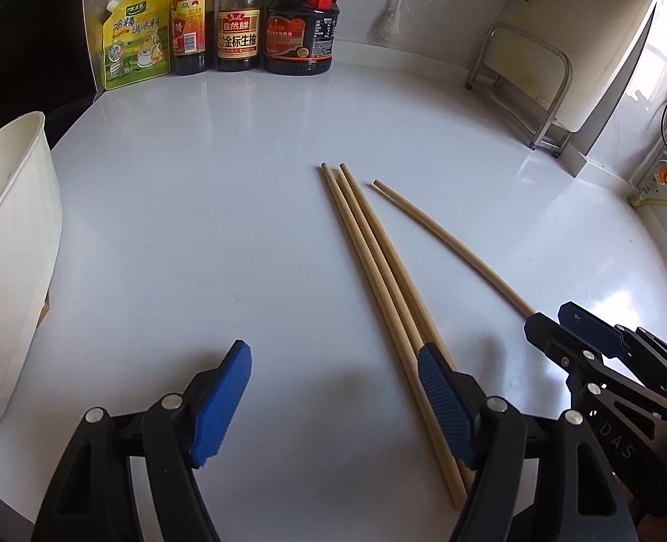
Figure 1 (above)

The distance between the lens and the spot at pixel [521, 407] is 128 mm.
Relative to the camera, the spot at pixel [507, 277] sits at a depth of 180 mm.
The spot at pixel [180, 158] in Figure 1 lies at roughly 202 mm from the camera.
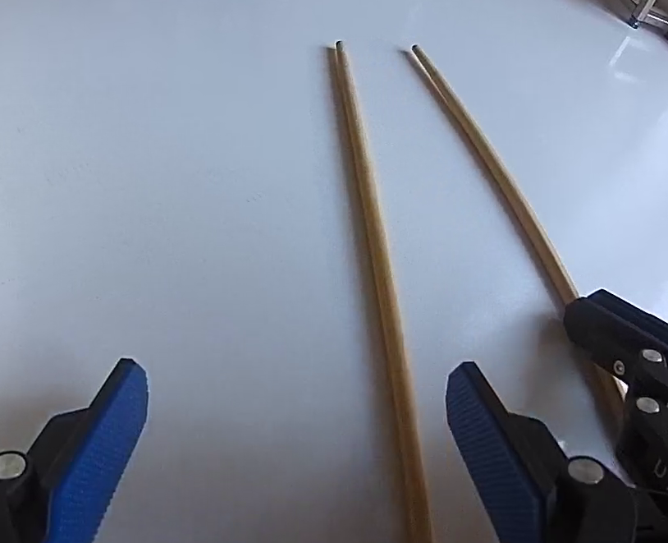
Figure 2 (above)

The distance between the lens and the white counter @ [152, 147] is 183 mm.
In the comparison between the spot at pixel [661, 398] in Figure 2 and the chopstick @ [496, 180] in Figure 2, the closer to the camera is the spot at pixel [661, 398] in Figure 2.
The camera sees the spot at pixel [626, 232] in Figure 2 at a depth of 227 mm.
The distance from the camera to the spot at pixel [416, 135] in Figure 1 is 269 mm.
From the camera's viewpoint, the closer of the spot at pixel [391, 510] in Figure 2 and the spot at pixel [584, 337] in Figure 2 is the spot at pixel [391, 510] in Figure 2.
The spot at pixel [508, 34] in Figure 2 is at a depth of 297 mm.
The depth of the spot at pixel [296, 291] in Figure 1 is 152 mm.
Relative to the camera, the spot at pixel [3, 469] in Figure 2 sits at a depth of 67 mm.
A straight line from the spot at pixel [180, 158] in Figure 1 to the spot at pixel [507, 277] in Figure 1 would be 271 mm long.
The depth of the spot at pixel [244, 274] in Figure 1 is 152 mm.
